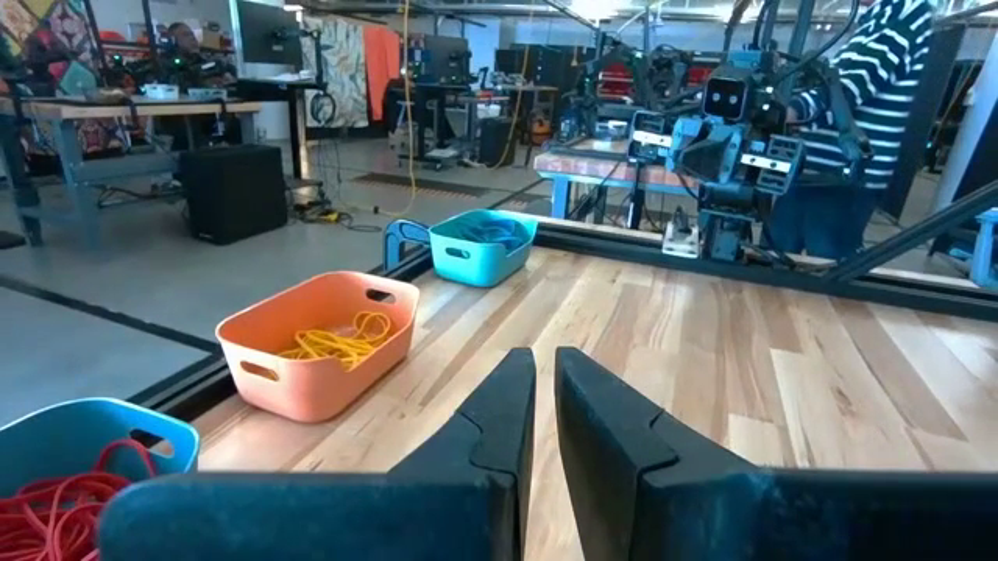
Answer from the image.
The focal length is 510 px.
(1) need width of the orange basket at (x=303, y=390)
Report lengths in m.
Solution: about 0.154 meters
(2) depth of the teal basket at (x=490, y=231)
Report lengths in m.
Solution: about 0.719 meters
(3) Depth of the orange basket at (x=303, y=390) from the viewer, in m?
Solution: about 0.340 meters
